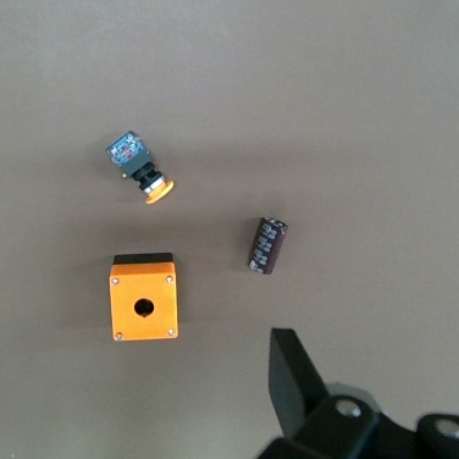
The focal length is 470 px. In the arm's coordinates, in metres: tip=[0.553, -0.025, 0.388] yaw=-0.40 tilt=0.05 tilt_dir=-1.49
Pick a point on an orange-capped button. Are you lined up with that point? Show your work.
Orange-capped button: at (140, 170)
Where the gripper would land: (145, 169)
Error right in the picture ≈ -0.005 m
Error up in the picture ≈ 0.000 m
Picture right, in the arm's axes = (cos(yaw), sin(yaw)) = (cos(-0.40), sin(-0.40)) = (0.921, -0.389)
Picture up, in the arm's axes = (-sin(yaw), cos(yaw)) = (0.389, 0.921)
Move = error right × picture right + error up × picture up = -0.005 × (0.921, -0.389) + 0.000 × (0.389, 0.921) = (-0.005, 0.002) m
New position = tip + move = (0.553, -0.025) + (-0.005, 0.002) = (0.548, -0.023) m
Distance to move = √((-0.005)² + 0.002²) = 0.005 m
Lined up (within 0.02 m)? 0.005 < 0.02, so yes
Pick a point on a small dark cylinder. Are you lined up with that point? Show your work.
Small dark cylinder: at (267, 245)
Where the gripper would land: (145, 169)
Error right in the picture ≈ 0.138 m
Error up in the picture ≈ -0.092 m
Picture right, in the arm's axes = (cos(yaw), sin(yaw)) = (cos(-0.40), sin(-0.40)) = (0.921, -0.389)
Picture up, in the arm's axes = (-sin(yaw), cos(yaw)) = (0.389, 0.921)
Move = error right × picture right + error up × picture up = 0.138 × (0.921, -0.389) + (-0.092) × (0.389, 0.921) = (0.091, -0.138) m
New position = tip + move = (0.553, -0.025) + (0.091, -0.138) = (0.644, -0.163) m
Distance to move = √(0.091² + (-0.138)²) = 0.165 m
Lined up (within 0.02 m)? 0.165 ≥ 0.02, so no
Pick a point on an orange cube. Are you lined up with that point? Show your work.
Orange cube: at (142, 300)
Where the gripper would land: (145, 169)
Error right in the picture ≈ -0.007 m
Error up in the picture ≈ -0.148 m
Picture right, in the arm's axes = (cos(yaw), sin(yaw)) = (cos(-0.40), sin(-0.40)) = (0.921, -0.389)
Picture up, in the arm's axes = (-sin(yaw), cos(yaw)) = (0.389, 0.921)
Move = error right × picture right + error up × picture up = -0.007 × (0.921, -0.389) + (-0.148) × (0.389, 0.921) = (-0.064, -0.134) m
New position = tip + move = (0.553, -0.025) + (-0.064, -0.134) = (0.489, -0.159) m
Distance to move = √((-0.064)² + (-0.134)²) = 0.148 m
Lined up (within 0.02 m)? 0.148 ≥ 0.02, so no
